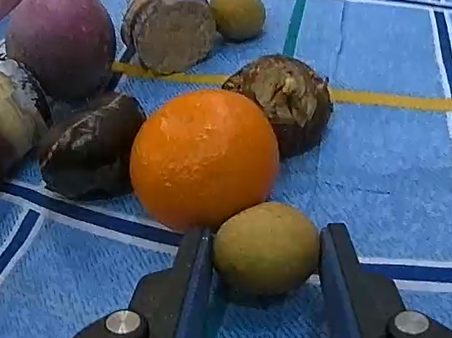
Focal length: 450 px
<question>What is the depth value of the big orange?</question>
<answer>4.8 inches.</answer>
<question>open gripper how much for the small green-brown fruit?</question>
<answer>1.1 inches.</answer>
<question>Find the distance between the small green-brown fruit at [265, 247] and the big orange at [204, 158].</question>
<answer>1.2 inches.</answer>
